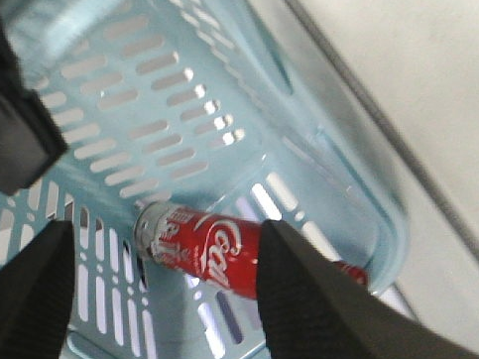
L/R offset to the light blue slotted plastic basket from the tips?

1.0 centimetres to the right

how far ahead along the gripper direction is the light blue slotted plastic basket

29.5 centimetres

